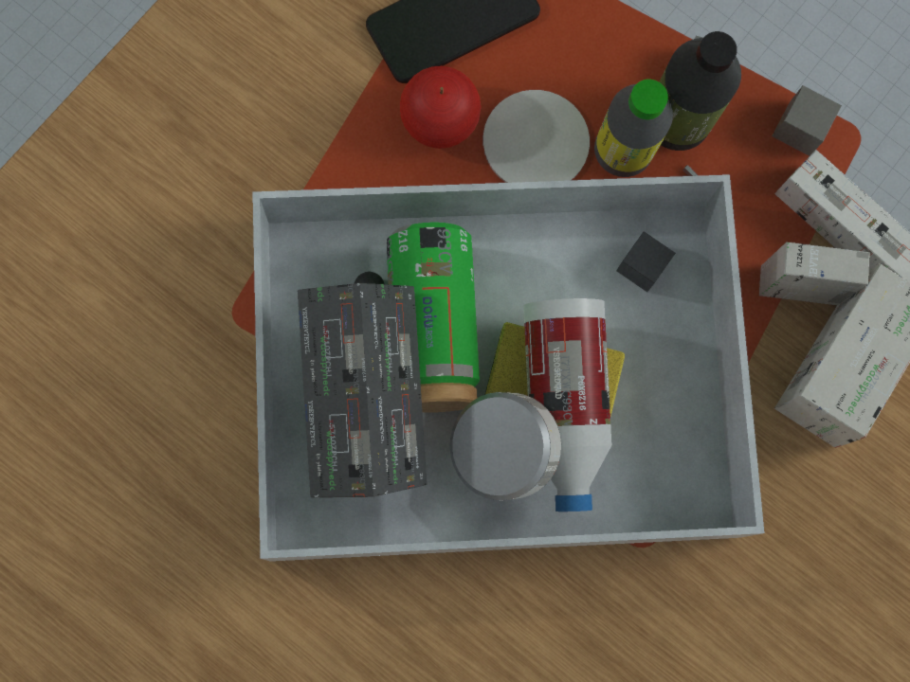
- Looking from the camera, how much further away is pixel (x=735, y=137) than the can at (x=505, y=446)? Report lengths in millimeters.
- 165 millimetres.
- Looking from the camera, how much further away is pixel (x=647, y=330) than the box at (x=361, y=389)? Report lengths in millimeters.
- 159 millimetres.
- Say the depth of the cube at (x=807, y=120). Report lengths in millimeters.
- 1132 millimetres.
